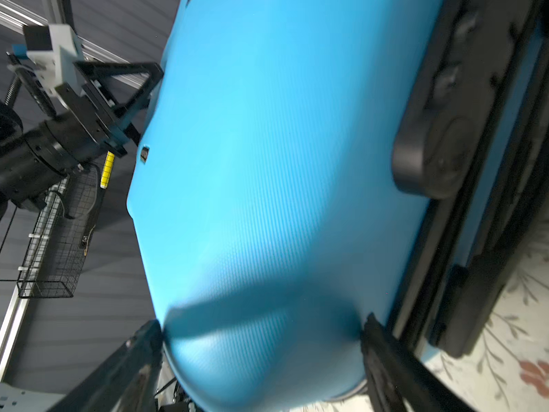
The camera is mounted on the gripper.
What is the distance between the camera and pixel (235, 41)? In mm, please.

95 mm

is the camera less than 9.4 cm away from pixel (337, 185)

yes

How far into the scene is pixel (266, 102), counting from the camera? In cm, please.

7.4 cm

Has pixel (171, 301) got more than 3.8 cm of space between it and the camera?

yes

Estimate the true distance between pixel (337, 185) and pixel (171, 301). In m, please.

0.078 m

